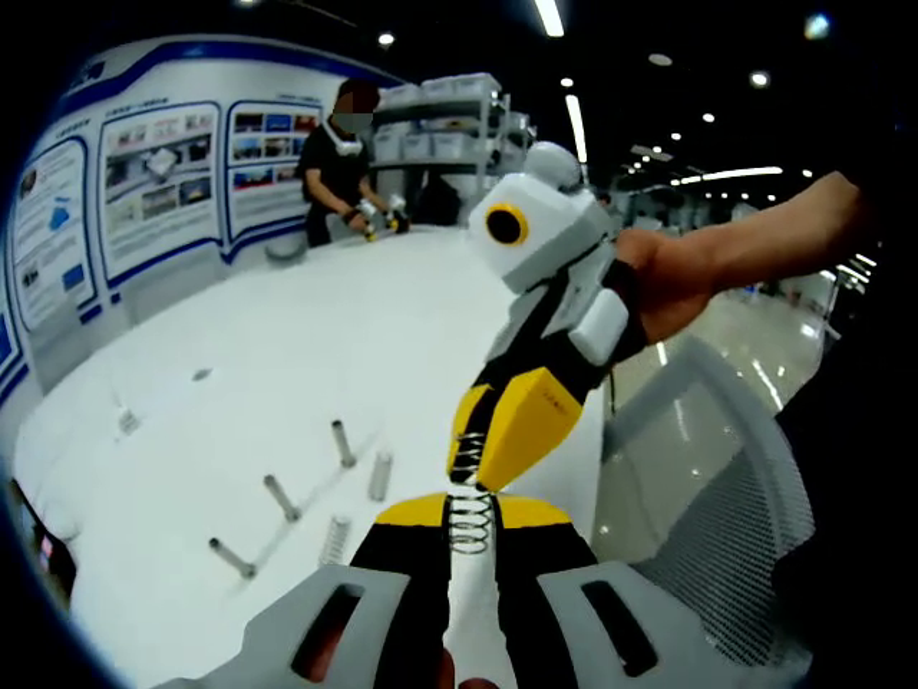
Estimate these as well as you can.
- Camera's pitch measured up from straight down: 61 deg
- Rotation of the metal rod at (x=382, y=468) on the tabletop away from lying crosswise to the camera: 90 deg
